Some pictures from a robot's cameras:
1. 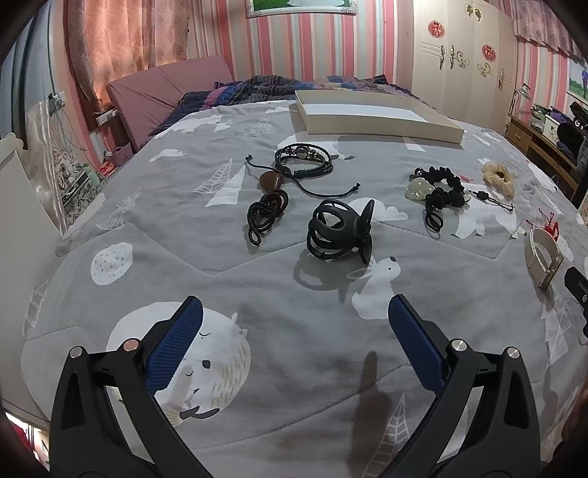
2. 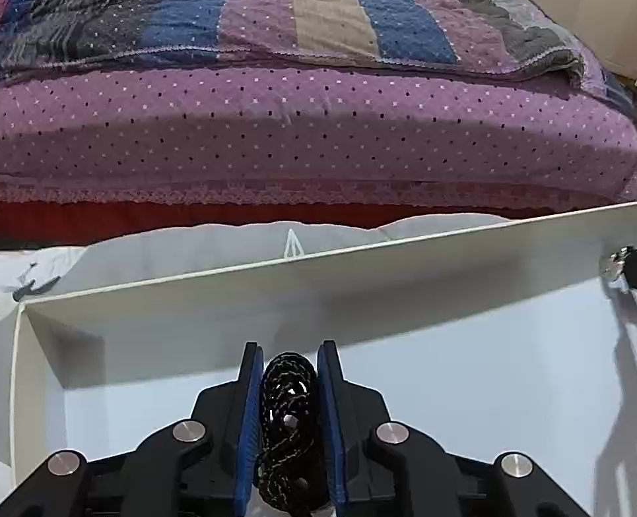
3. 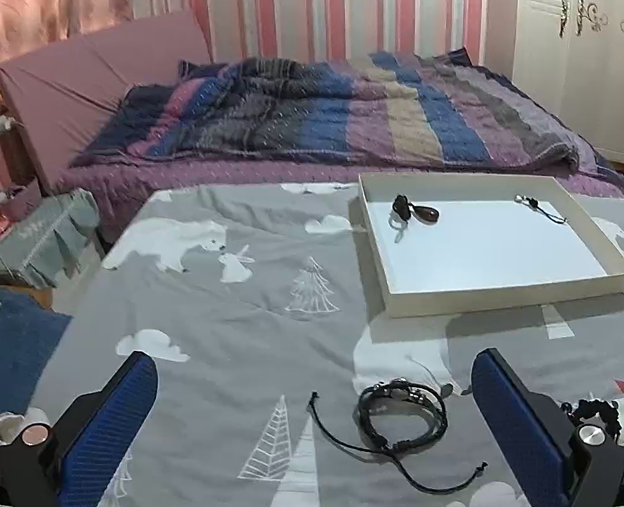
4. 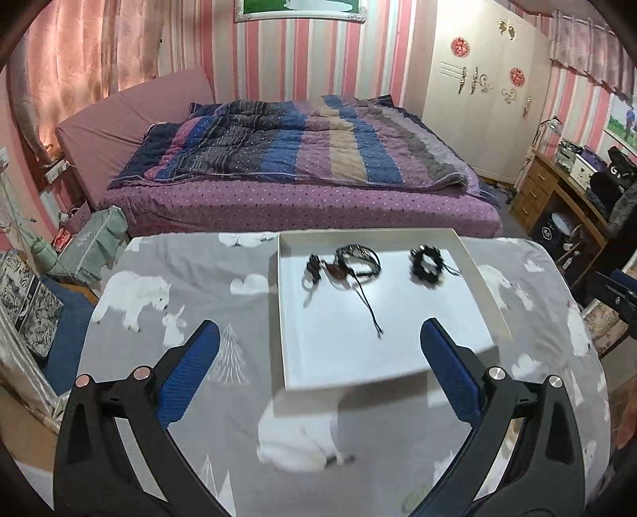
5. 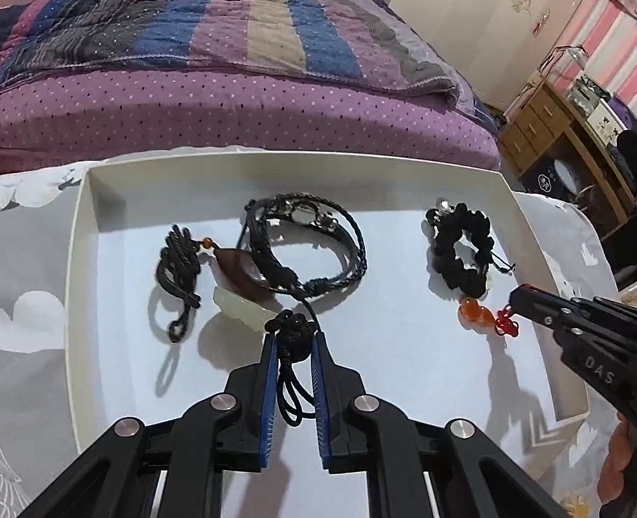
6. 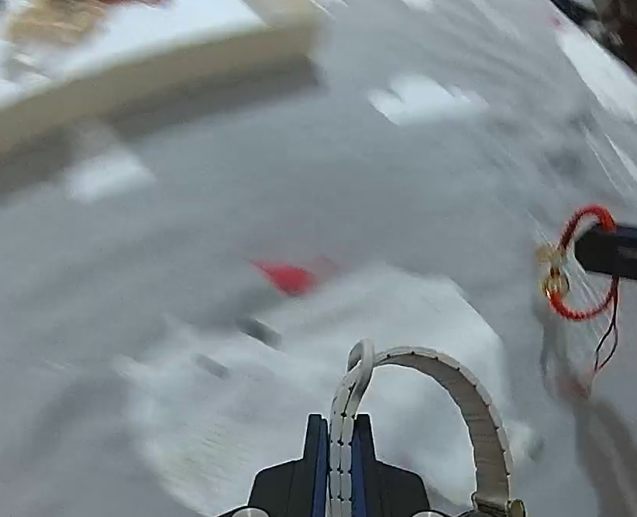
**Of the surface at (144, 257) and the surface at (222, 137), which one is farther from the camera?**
surface at (222, 137)

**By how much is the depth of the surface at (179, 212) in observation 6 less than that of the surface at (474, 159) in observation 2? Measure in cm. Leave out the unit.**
60.9

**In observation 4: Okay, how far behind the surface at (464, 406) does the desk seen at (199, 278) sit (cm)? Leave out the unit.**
29.2

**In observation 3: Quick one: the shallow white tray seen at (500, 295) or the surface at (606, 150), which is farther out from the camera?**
surface at (606, 150)

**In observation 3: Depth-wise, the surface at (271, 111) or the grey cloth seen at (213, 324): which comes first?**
grey cloth seen at (213, 324)

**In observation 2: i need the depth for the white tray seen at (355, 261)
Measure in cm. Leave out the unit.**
13.5

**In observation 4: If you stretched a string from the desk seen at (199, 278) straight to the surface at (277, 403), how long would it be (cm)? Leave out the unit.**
22.2

